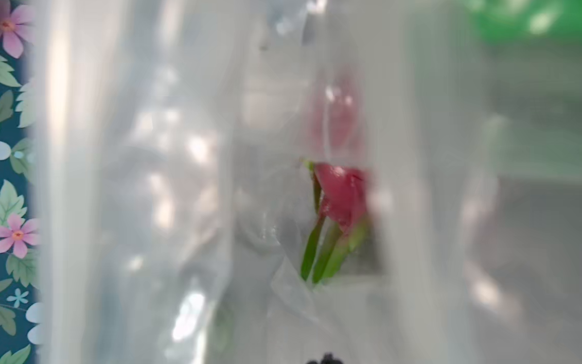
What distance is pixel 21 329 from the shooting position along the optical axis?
63.1 centimetres

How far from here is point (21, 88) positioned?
2.029ft

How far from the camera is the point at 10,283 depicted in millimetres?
621

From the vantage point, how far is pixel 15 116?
61.6cm

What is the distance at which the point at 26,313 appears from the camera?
633mm
